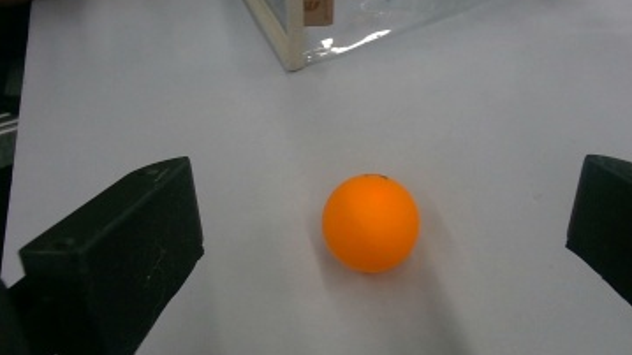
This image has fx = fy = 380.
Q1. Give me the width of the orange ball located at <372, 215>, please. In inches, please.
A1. 1.5 inches

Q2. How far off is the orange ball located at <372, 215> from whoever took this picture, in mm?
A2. 144 millimetres

